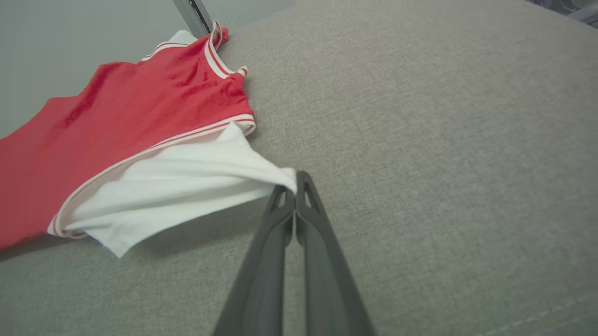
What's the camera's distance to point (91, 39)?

598mm

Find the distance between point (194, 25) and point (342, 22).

556mm

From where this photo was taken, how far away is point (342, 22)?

257mm

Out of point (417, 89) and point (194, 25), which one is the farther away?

point (194, 25)

